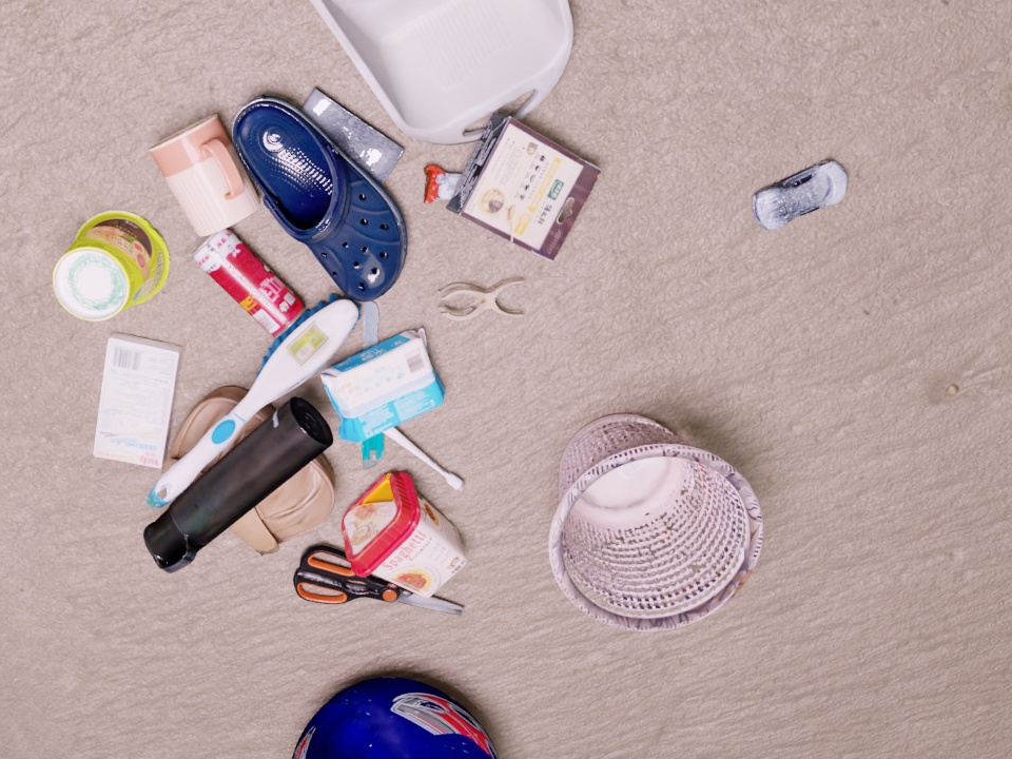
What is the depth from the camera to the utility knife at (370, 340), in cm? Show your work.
Edges: (372, 301), (372, 466)
Real size across the line of sight ≈ 19.9 cm
Size in pixels = 466 - 301 = 165 px
Focal length ≈ 970 px
Distance from the camera = focal length × real size / size in pixels = 970 × 19.9 / 165 = 117.0 cm
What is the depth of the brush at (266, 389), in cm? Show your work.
Edges: (149, 506), (353, 302)
Real size across the line of sight ≈ 32.0 cm
Size in pixels = √((353 - 149)² + (506 - 302)²) = 288 px
Distance from the camera = focal length × real size / size in pixels = 970 × 32.0 / 288 = 107.8 cm
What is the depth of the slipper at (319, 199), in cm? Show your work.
Edges: (240, 109), (398, 277)
Real size across the line of sight ≈ 24.6 cm
Size in pixels = √((398 - 240)² + (277 - 109)²) = 231 px
Distance from the camera = focal length × real size / size in pixels = 970 × 24.6 / 231 = 103.3 cm
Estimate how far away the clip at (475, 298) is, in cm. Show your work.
Edges: (438, 291), (522, 282)
Real size across the line of sight ≈ 9.7 cm
Size in pixels = √((522 - 438)² + (291 - 282)²) = 84 px
Distance from the camera = focal length × real size / size in pixels = 970 × 9.7 / 84 = 112.0 cm
